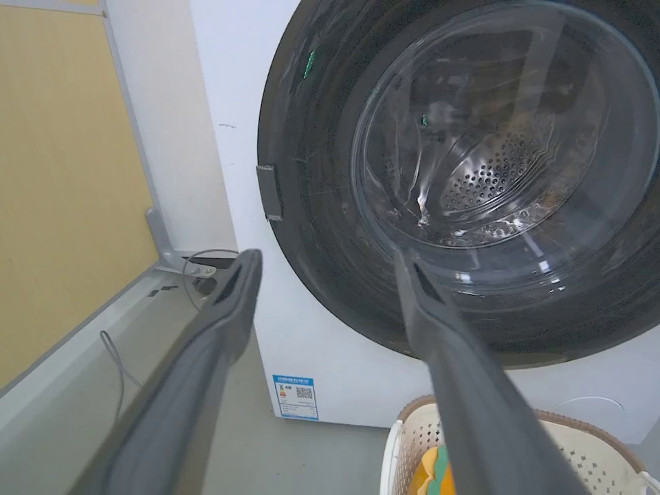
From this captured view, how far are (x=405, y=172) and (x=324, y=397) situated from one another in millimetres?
393

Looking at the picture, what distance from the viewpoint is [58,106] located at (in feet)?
2.416

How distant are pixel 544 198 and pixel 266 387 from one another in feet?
2.062

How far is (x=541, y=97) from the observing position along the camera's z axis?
33.7 centimetres

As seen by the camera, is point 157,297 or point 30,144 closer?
point 30,144

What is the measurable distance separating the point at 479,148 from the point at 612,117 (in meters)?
0.130

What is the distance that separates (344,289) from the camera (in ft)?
1.372

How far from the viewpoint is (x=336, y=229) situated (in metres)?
0.395

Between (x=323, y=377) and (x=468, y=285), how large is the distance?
0.272 meters

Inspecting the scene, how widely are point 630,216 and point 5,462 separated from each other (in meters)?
1.072

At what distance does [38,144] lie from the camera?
70.3 cm

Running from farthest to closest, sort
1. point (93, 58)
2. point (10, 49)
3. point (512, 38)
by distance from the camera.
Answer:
point (93, 58) → point (10, 49) → point (512, 38)

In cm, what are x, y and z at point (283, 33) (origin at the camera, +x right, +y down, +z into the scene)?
(-4.2, -19.6, 29.9)

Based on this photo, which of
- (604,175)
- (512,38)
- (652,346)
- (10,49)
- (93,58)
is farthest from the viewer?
(93,58)

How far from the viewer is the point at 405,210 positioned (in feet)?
1.402

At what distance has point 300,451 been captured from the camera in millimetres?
599

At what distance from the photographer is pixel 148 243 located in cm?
105.9

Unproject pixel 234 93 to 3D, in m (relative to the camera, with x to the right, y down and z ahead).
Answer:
(-0.102, -0.164, 0.352)

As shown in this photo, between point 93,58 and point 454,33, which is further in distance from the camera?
point 93,58

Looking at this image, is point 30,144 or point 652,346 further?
point 30,144

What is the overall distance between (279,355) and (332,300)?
17.0cm

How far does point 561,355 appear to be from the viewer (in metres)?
0.389

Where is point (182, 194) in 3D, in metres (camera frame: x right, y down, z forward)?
(-0.462, -0.167, 1.055)
